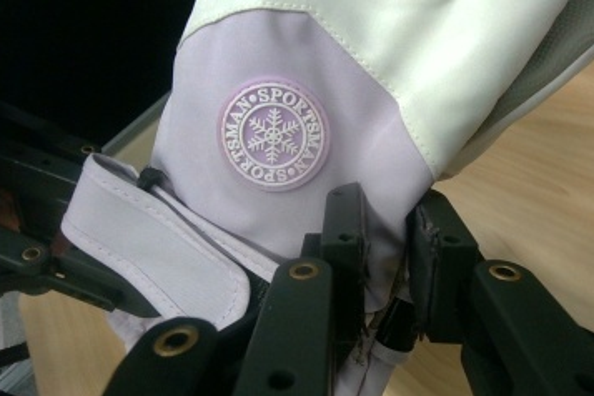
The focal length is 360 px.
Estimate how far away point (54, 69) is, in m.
0.438
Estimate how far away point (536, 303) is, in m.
0.062
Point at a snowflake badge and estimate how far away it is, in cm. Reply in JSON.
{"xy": [272, 135], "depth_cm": 9.4}
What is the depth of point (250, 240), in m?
0.103
